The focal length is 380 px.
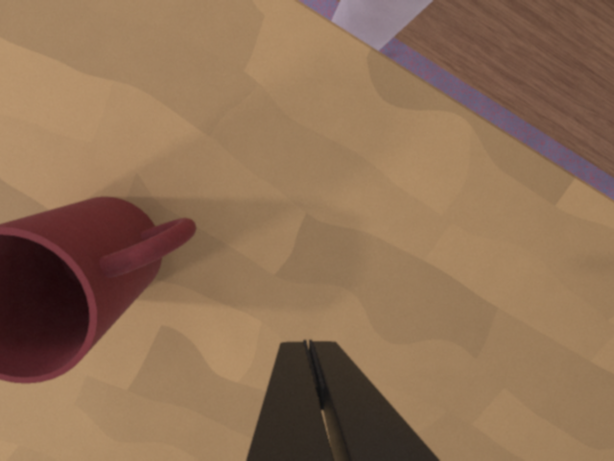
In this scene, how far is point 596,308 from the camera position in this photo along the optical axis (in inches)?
10.64

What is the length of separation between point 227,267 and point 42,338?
0.108 meters

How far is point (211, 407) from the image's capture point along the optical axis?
0.264 m

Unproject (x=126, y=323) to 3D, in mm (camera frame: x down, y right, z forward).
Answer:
(63, -123, 245)

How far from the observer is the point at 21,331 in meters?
0.174

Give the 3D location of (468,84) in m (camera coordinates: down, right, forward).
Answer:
(-0.407, 0.445, 1.110)

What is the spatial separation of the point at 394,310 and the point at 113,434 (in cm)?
22.0

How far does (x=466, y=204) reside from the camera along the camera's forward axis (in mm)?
247

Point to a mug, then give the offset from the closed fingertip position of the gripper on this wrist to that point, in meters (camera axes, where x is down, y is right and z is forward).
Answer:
[36, 295], offset (-0.003, -0.151, 0.072)

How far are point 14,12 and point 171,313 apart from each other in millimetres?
201

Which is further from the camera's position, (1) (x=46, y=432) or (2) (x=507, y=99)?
(2) (x=507, y=99)

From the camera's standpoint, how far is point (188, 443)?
268 millimetres

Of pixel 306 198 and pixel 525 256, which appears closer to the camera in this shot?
pixel 306 198

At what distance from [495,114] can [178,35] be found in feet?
3.693

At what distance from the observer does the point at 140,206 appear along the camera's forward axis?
229mm

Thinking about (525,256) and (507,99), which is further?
(507,99)

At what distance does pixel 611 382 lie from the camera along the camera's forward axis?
284 millimetres

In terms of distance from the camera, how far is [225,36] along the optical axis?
0.213 meters
